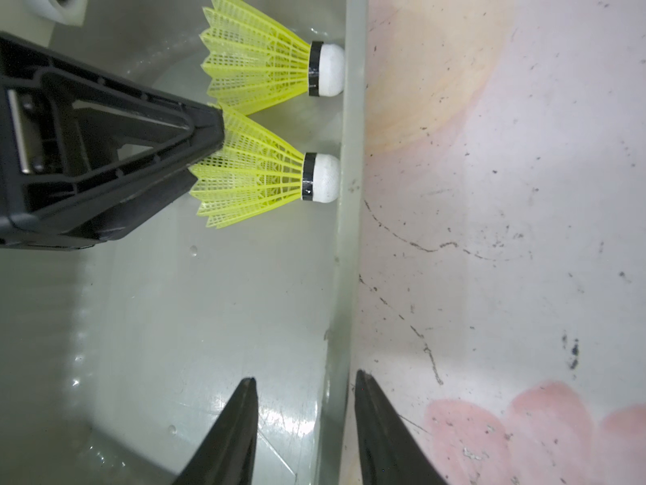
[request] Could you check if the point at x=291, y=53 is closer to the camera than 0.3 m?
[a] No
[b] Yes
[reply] [b] Yes
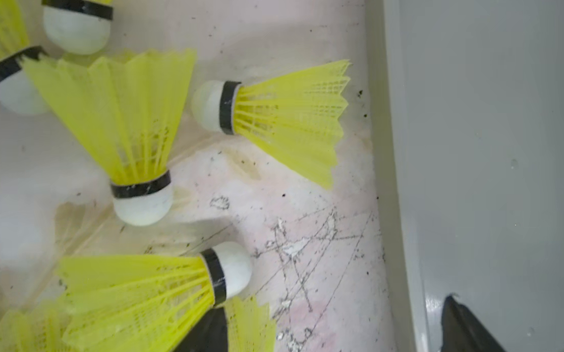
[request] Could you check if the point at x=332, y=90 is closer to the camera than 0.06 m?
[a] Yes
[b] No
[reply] [b] No
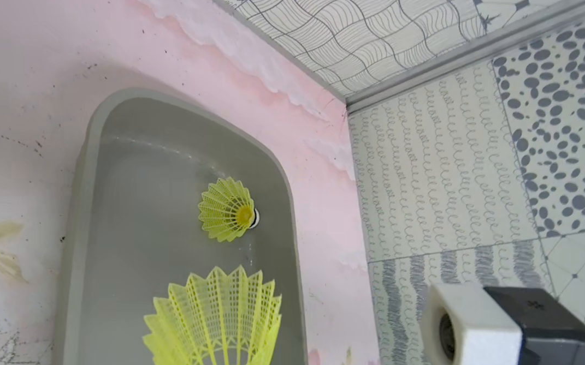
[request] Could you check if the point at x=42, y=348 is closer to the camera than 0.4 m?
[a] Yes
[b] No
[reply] [a] Yes
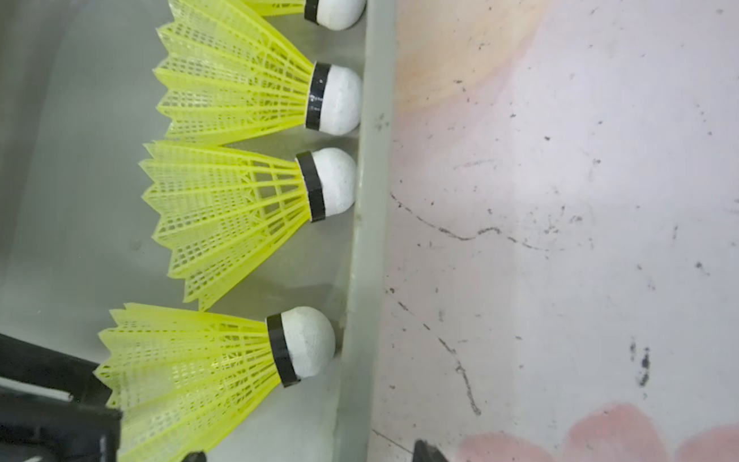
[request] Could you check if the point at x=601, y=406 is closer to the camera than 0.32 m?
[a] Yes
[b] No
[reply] [a] Yes
